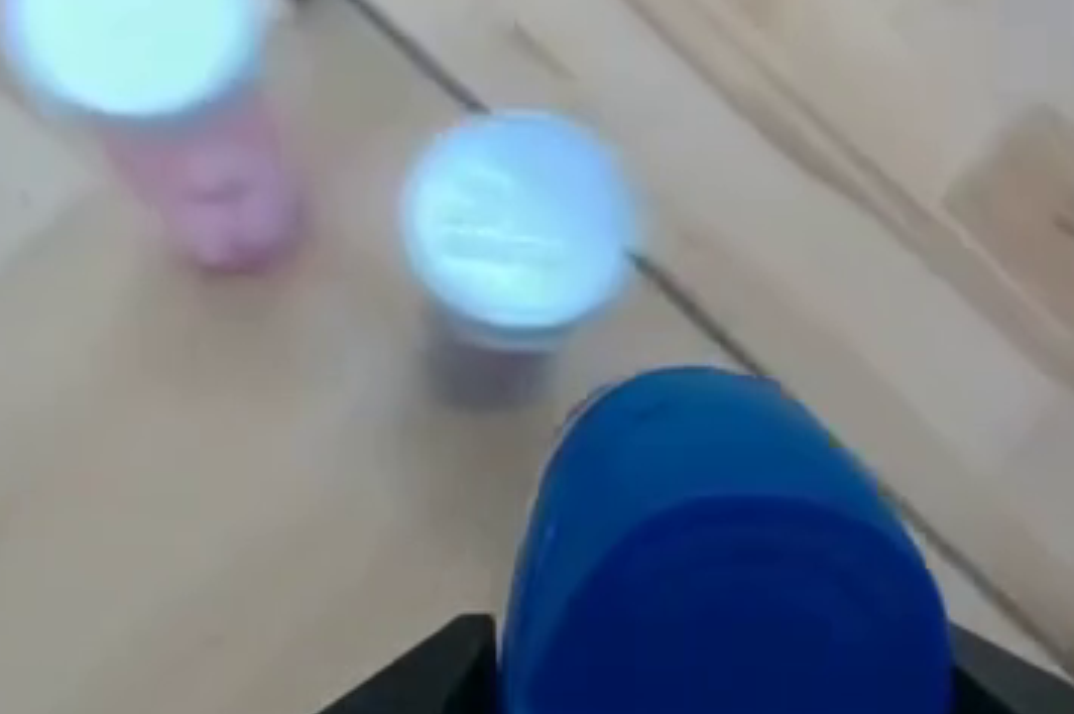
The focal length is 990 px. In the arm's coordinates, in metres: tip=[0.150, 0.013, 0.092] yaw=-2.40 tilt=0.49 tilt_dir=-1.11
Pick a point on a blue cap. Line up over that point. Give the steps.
Blue cap: at (724, 655)
Where the gripper would land: (698, 656)
Error right in the picture ~ -0.006 m (measured in the arm's xy plane; from this camera angle, the point appears right of the landing spot)
Error up in the picture ~ 0.002 m
Picture right, in the arm's axes = (cos(yaw), sin(yaw)) = (cos(-2.40), sin(-2.40)) = (-0.737, -0.675)
Picture up, in the arm's axes = (-sin(yaw), cos(yaw)) = (0.675, -0.737)
Move = error right * picture right + error up * picture up = -0.006 * (-0.737, -0.675) + 0.002 * (0.675, -0.737) = (0.006, 0.003) m
Goal = tip + move = (0.150, 0.013) + (0.006, 0.003) = (0.156, 0.016) m
Length of the move = sqrt(0.006**2 + 0.003**2) = 0.007 m
Lined up before moving (within 0.02 m)? 0.007 < 0.02, so yes
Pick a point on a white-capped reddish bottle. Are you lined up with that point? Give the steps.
White-capped reddish bottle: at (134, 16)
Where the gripper would land: (698, 656)
Error right in the picture ~ -0.062 m
Error up in the picture ~ 0.069 m
Picture right, in the arm's axes = (cos(yaw), sin(yaw)) = (cos(-2.40), sin(-2.40)) = (-0.737, -0.675)
Picture up, in the arm's axes = (-sin(yaw), cos(yaw)) = (0.675, -0.737)
Move = error right * picture right + error up * picture up = -0.062 * (-0.737, -0.675) + 0.069 * (0.675, -0.737) = (0.092, -0.009) m
Goal = tip + move = (0.150, 0.013) + (0.092, -0.009) = (0.242, 0.004) m
Length of the move = sqrt(0.092**2 + (-0.009)**2) = 0.092 m
Lined up (within 0.02 m)? 0.092 >= 0.02, so no
